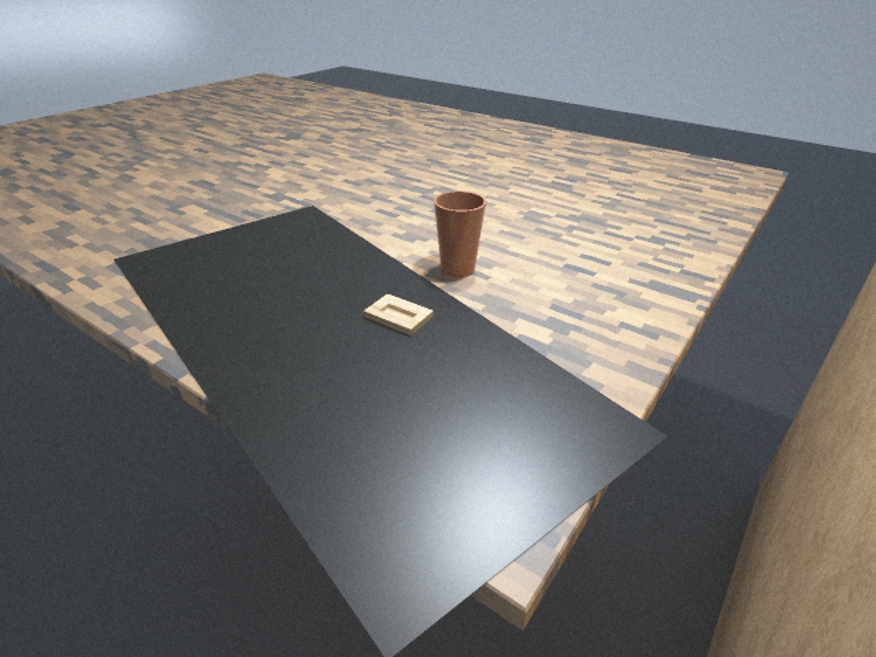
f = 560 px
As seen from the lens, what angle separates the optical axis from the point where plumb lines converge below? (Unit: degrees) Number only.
55
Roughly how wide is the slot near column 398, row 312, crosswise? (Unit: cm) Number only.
1.9
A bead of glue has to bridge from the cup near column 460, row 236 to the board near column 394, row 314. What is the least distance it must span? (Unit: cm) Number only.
9.6
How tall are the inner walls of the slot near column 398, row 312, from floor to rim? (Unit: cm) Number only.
0.6
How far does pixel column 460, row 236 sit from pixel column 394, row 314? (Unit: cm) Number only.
13.8
